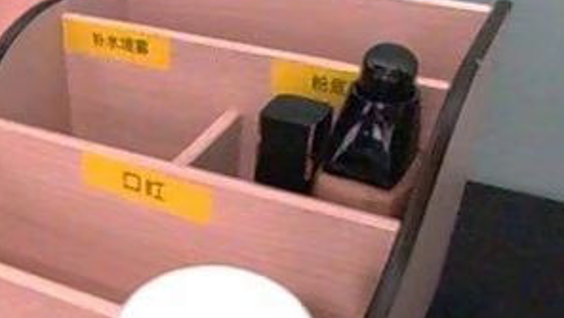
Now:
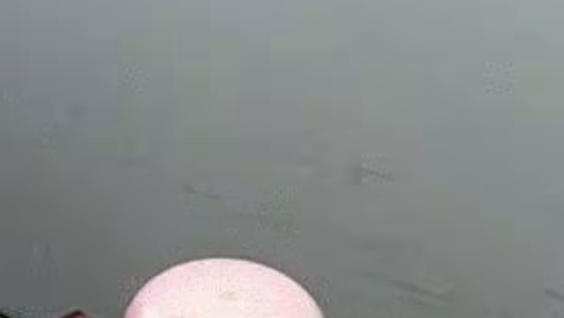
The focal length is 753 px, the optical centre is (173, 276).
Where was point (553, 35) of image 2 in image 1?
out of view
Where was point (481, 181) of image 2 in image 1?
out of view
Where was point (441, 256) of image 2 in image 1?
out of view
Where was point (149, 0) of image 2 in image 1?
out of view
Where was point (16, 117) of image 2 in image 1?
out of view
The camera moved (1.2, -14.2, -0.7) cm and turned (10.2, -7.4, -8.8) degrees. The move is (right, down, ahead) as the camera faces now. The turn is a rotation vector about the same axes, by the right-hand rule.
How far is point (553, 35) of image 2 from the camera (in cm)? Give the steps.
In image 1: out of view, so can't triangulate
Estimated depth: about 33.3 cm
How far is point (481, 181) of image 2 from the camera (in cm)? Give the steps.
In image 1: out of view, so can't triangulate
Estimated depth: about 37.7 cm
